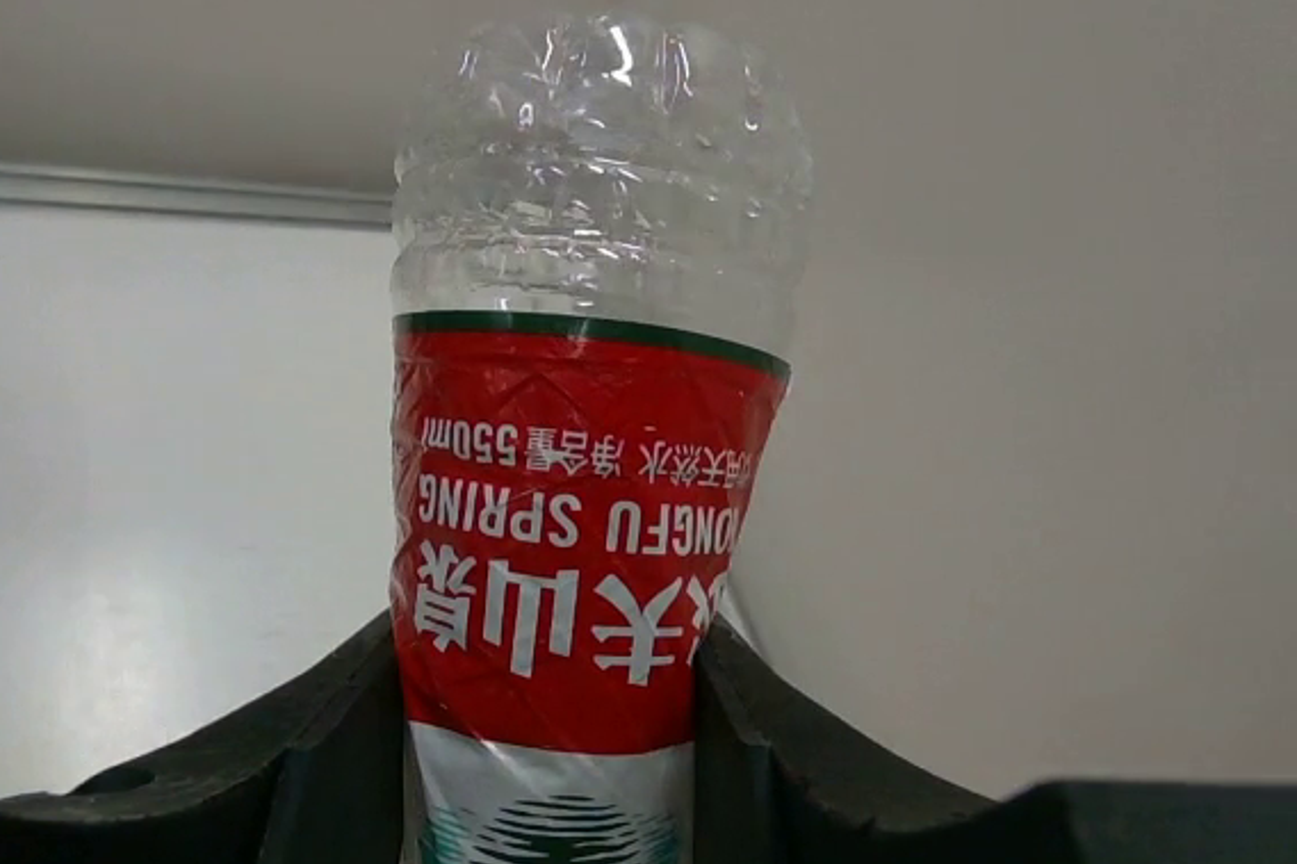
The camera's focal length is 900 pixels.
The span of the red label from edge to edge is 4.4 centimeters.
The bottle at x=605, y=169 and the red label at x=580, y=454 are 3.3 centimeters apart.
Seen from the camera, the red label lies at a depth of 10.4 centimeters.
